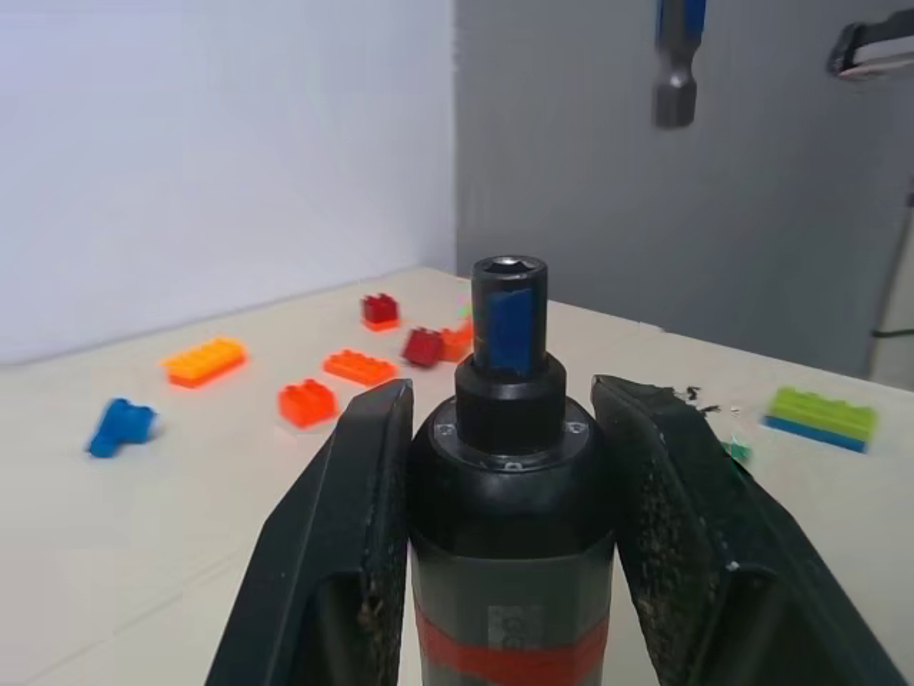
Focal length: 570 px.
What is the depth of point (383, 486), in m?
0.068
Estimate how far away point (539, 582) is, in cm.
7.8
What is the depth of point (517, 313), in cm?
7.5
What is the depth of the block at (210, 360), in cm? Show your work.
Physical size ~ 7.1 cm
Opposite edges: (168, 378), (244, 347)
Size in the image = sqrt((244 - 168)**2 + (378 - 347)**2) = 82 px
Depth = focal length * physical size / size in the image = 570 * 7.1 / 82 = 49.4 cm
